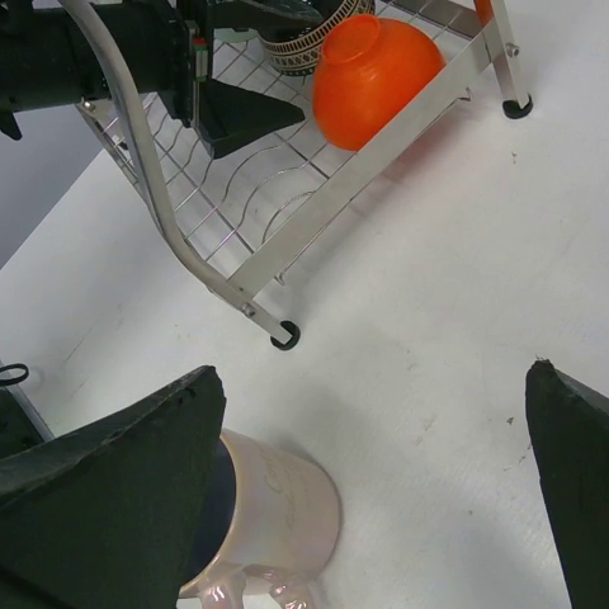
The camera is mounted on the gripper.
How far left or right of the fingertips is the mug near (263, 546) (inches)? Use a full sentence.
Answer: The left-right offset of the mug near (263, 546) with respect to the end effector is 2.2 inches left.
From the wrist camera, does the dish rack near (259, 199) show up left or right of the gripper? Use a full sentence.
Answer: In this image, the dish rack sits on the gripper's left.
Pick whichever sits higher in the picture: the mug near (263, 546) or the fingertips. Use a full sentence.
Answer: In the picture, the fingertips appear higher than the mug near (263, 546).
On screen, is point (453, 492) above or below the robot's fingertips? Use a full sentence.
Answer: Point (453, 492) appears below the robot's fingertips in the image.
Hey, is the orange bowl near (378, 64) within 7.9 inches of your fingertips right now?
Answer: no
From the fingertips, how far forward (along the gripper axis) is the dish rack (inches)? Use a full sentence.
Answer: Counting only the direction the gripper points, the dish rack is ahead of the jaw tips by 12.5 inches.
